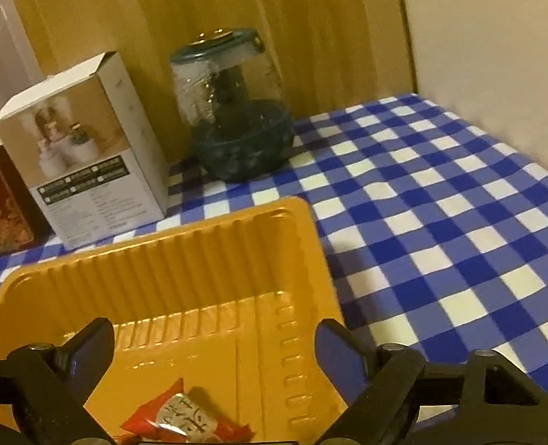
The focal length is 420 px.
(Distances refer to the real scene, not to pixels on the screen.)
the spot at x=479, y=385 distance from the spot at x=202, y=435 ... 191 mm
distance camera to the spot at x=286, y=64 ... 556 mm
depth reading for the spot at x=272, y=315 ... 316 mm
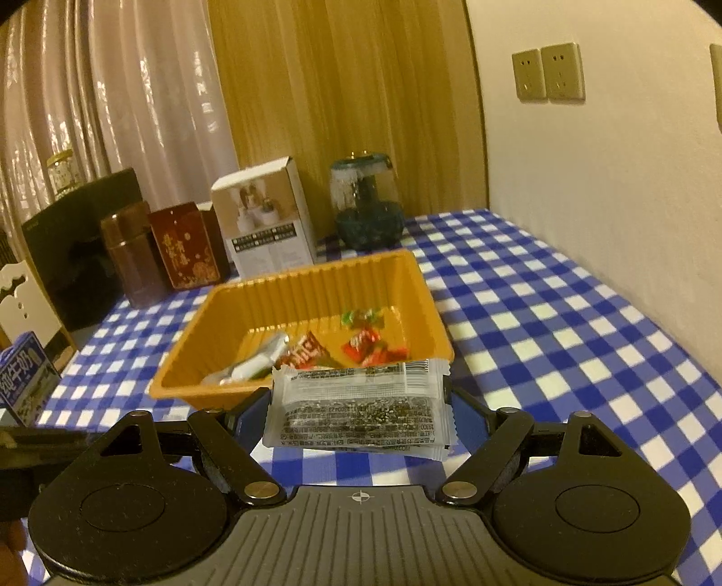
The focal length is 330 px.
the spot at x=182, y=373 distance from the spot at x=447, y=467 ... 268 mm
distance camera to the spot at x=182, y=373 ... 311 mm
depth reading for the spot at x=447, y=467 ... 234 mm
